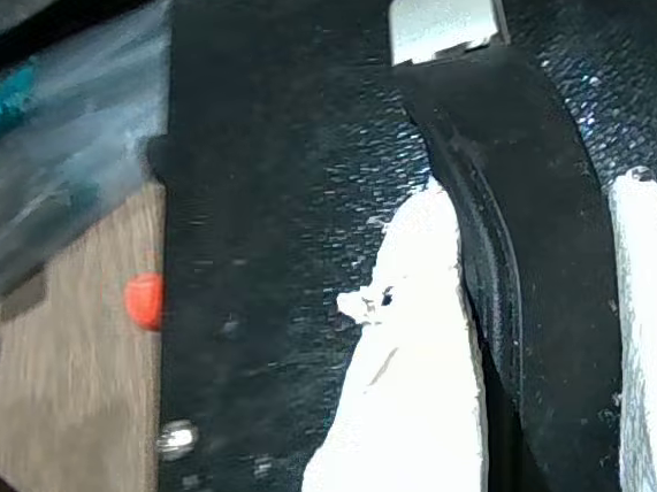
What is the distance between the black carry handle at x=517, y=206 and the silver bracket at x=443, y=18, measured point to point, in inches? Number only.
1.8
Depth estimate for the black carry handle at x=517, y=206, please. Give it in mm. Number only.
113
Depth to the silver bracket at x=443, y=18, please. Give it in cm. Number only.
13.9
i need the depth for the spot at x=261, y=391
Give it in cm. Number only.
13.2
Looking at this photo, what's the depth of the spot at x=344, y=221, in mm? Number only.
137
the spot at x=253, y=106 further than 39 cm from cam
No
